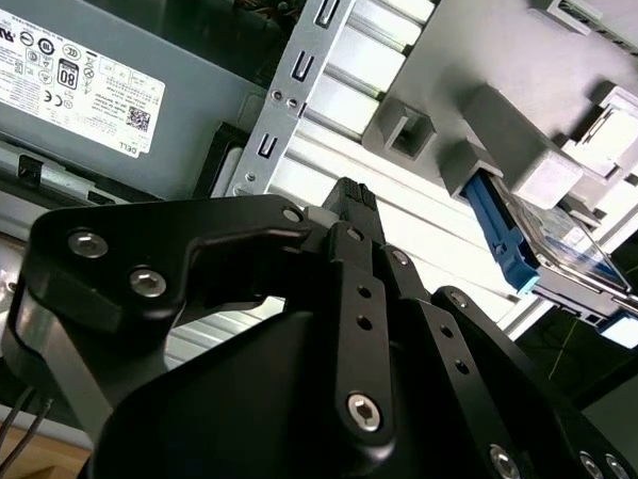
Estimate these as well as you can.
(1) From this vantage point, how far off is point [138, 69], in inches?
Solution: 7.3 inches
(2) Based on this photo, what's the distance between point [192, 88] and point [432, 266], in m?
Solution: 0.315 meters
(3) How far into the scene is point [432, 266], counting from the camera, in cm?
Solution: 43.3 centimeters
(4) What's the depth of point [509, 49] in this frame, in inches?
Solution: 12.2 inches
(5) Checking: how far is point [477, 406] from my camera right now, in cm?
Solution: 7.6 centimeters
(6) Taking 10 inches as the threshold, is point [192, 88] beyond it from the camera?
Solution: no
